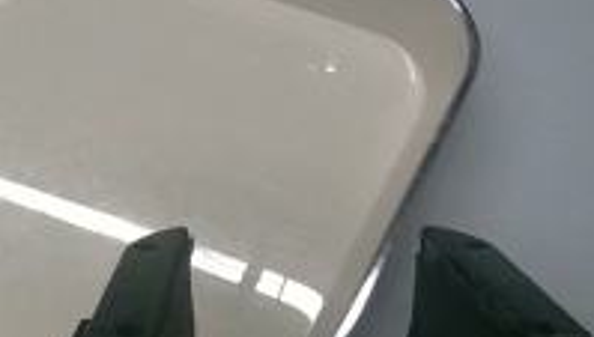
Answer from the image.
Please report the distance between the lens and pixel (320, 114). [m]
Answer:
0.164
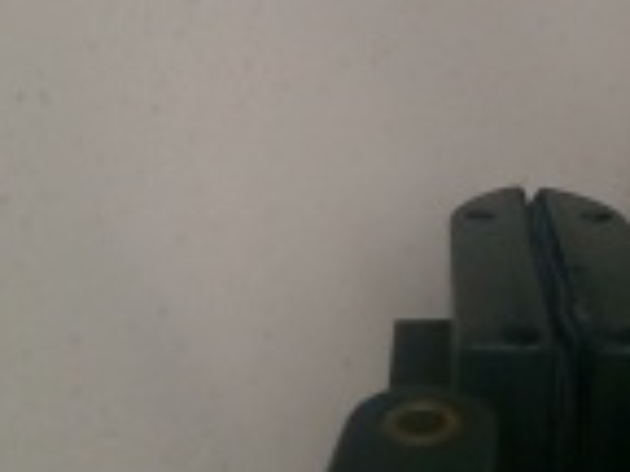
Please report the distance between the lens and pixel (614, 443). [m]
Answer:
0.073
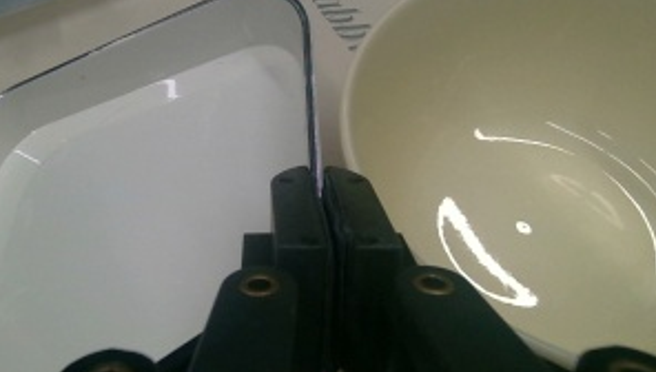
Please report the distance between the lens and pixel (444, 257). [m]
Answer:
0.169
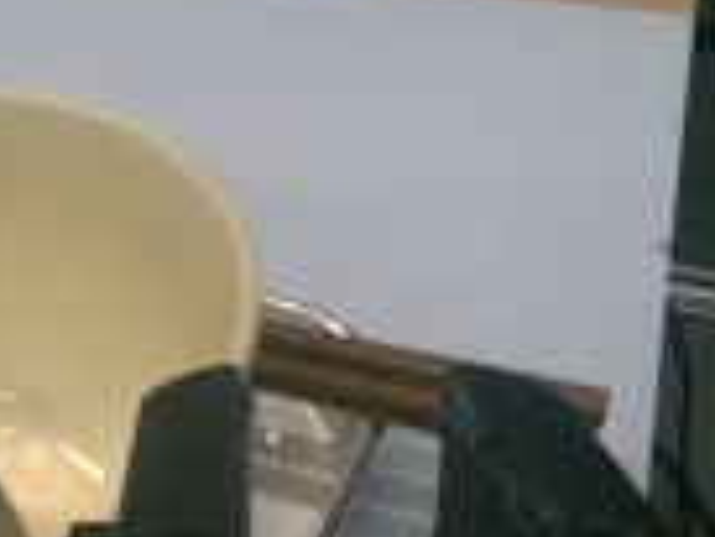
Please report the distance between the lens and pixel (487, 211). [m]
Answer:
0.292
